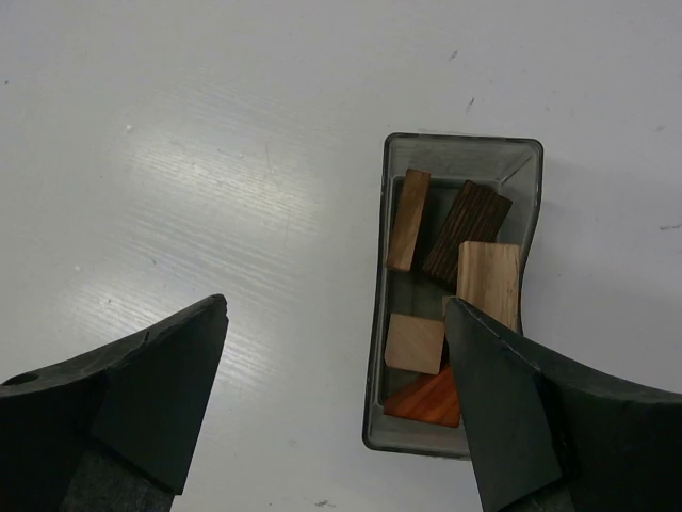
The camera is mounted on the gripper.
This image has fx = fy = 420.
### In this gripper-camera shot, is the dark brown block near column 480, row 208 positioned within 10 inches of the fingertips, measured point to point? Yes or no?
Yes

### Which sideways direction, as seen in the image, moves the gripper away from the small tan cube near column 416, row 338?
left

### To put the dark brown block near column 480, row 208 at the small tan cube near column 416, row 338, which way in the frame must it move? Answer with up or down.
down

